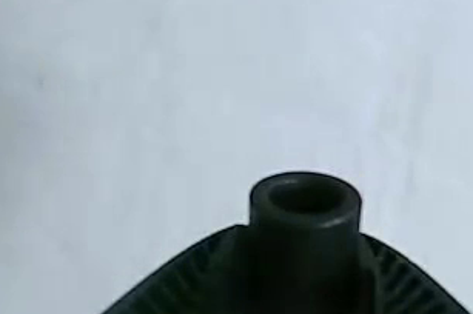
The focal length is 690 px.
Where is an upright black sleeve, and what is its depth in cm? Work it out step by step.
Pixel: (301, 299)
Edge pixels: (245, 282), (359, 287)
Size in the image = √((359 - 245)² + (287 - 282)²) = 114 px
Actual size ≈ 2.1 cm
Distance = focal length · actual size / size in the image = 690 · 2.1 / 114 = 12.7 cm
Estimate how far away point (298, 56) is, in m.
0.292
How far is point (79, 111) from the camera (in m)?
0.259
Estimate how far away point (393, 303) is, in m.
0.111
